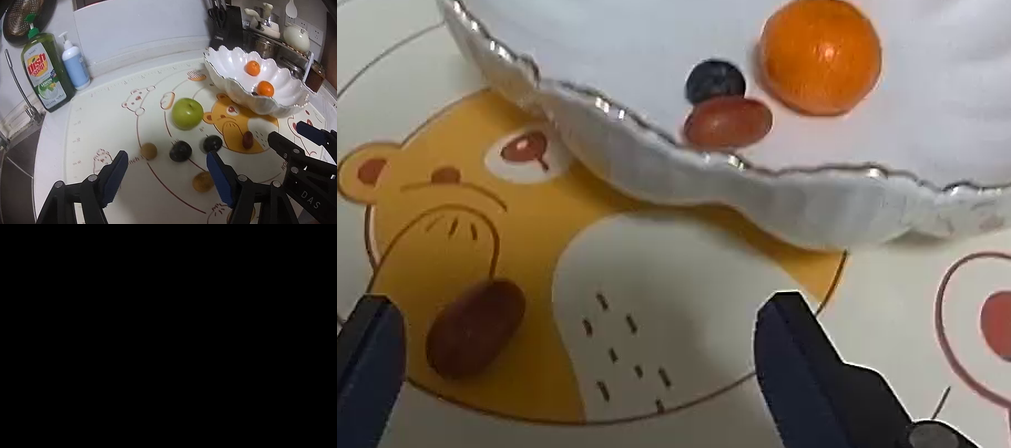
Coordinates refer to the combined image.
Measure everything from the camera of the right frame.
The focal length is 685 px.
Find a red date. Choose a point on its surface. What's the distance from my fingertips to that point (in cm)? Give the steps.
Where the fingertips would meet: at (584, 312), depth ~ 12.9 cm
Red date: at (472, 328), depth ~ 17.3 cm
Forward = object depth - fingertip depth = 17.3 - 12.9 = 4.4 cm
Right of the fingertips ~ -2.9 cm
Down from the fingertips ~ 1.7 cm
Distance = sqrt(forward**2 + right**2 + down**2) = sqrt(4.4**2 + (-2.9)**2 + 1.7**2) = 5.5 cm
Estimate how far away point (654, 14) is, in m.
0.294
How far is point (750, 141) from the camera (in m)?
0.226
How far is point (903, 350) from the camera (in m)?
0.183
